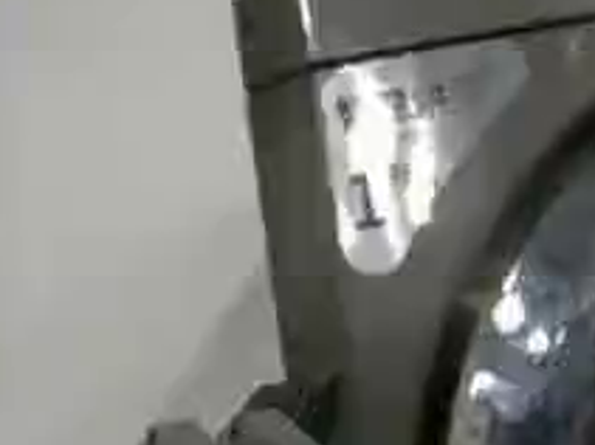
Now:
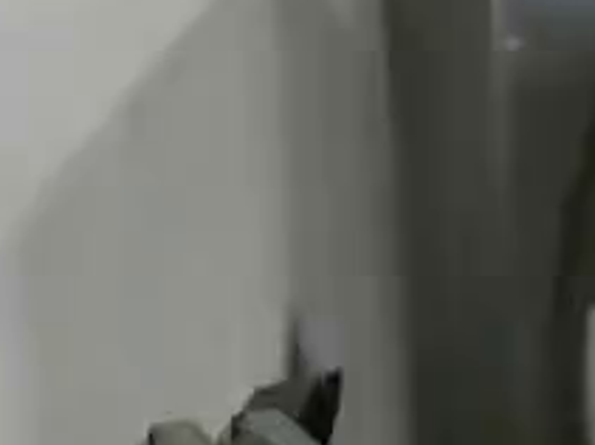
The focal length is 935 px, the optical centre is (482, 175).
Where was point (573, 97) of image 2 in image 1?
[409, 349]
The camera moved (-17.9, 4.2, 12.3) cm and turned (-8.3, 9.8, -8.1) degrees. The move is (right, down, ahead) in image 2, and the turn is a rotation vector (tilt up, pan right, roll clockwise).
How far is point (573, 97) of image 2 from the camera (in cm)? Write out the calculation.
Match in image 1: (409, 349)
Lens distortion: small
With the camera's turn undone = (409, 349) rotated by (8.3, -9.8, 8.1) degrees = (232, 191)
Parallax in x = 232 - 573 = -341 px
Pixels from centre = 232 - 482 = -250 px
Depth = (focal length × move right - pixels from centre × move ahead) / parallax = (935 × (-17.9) - (-250) × 12.3) / (-341) = (-16736.5 - (-3075)) / (-341) = -13661.5 / (-341) = 40.1 cm
